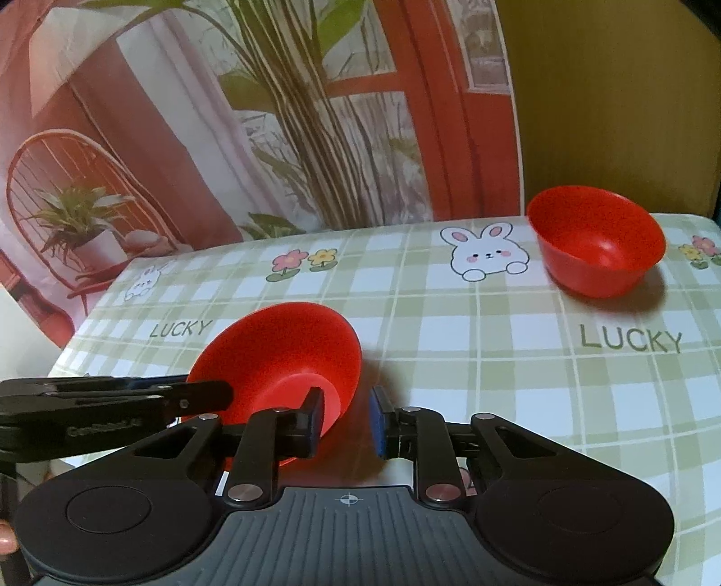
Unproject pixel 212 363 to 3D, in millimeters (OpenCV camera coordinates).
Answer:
(-91, 33, 218)

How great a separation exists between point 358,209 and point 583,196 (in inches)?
10.46

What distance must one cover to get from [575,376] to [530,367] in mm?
32

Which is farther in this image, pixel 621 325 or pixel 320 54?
pixel 320 54

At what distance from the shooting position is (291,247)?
15.27 inches

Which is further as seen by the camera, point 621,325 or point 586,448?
point 621,325

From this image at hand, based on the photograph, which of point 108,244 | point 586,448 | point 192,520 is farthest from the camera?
point 108,244

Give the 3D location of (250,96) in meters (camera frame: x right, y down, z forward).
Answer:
(-0.105, -0.242, 0.308)

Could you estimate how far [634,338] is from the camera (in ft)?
0.571

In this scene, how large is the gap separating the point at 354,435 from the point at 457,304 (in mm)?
127

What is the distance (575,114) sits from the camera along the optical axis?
0.798 ft

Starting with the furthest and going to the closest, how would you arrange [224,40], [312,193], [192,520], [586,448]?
[312,193]
[224,40]
[586,448]
[192,520]

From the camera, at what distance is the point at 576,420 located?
158mm

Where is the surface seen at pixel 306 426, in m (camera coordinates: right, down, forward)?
(-0.011, 0.033, 0.095)

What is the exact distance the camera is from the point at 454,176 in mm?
335

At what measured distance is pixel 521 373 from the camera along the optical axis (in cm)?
19.3

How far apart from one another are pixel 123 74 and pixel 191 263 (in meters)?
0.290

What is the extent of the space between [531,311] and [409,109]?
0.227 meters

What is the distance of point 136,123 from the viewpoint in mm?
333

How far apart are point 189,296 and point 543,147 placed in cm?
43.7

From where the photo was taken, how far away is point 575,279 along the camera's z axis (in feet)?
0.642

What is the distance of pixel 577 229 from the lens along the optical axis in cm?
24.1
